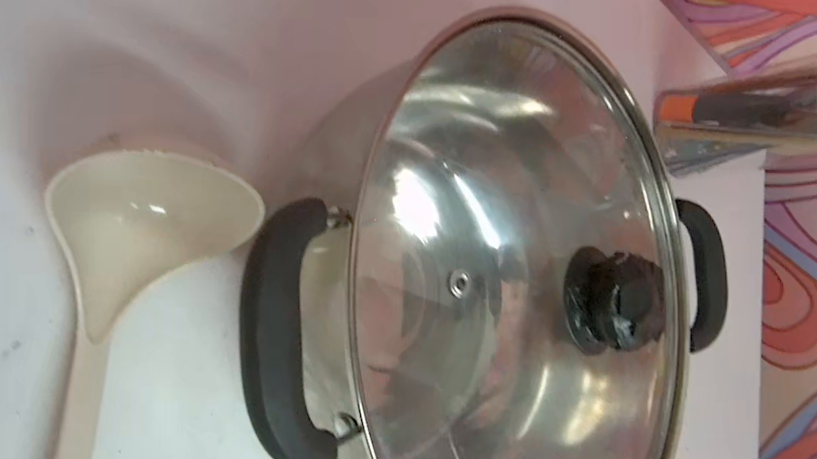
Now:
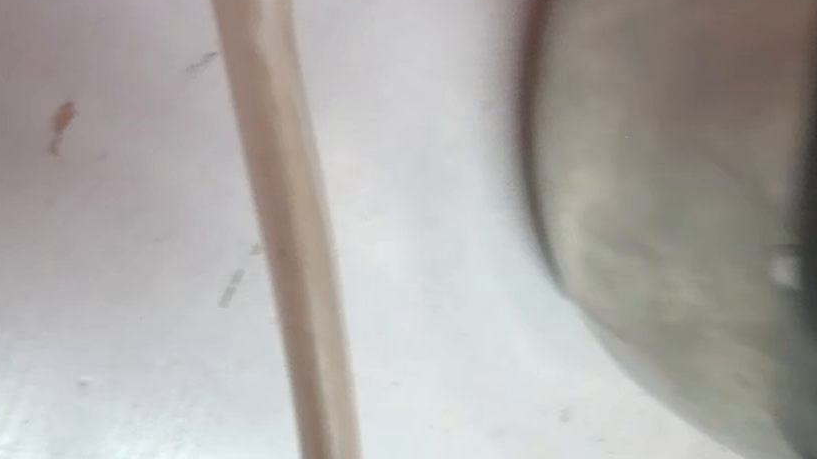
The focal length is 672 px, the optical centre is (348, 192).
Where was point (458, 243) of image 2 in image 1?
[217, 430]
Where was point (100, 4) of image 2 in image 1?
out of view
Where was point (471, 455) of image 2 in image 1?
out of view
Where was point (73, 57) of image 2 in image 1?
out of view
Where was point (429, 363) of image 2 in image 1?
out of view
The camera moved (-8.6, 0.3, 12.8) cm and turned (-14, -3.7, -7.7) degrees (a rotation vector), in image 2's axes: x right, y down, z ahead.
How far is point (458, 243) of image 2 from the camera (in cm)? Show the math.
Match in image 1: (217, 430)
Lens distortion: small, but non-square pixels can throw off triangulation
Estimated depth ≈ 21.7 cm
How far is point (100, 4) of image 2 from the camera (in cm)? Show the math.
Match in image 1: out of view, so can't triangulate
Estimated depth ≈ 14.4 cm
